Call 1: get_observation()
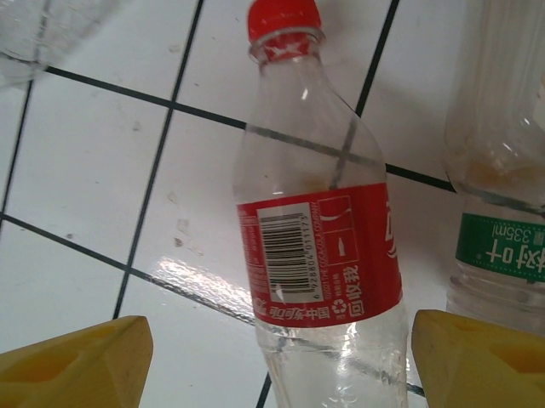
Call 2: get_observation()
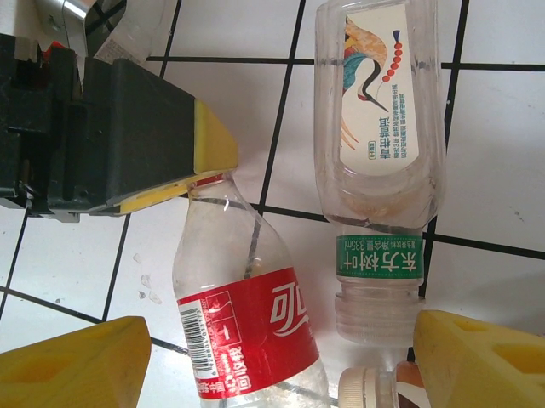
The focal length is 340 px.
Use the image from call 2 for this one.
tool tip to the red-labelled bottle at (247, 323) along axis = 0.038 metres.
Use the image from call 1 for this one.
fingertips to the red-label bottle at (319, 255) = 0.029 metres.
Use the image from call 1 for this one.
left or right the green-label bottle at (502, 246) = Right.
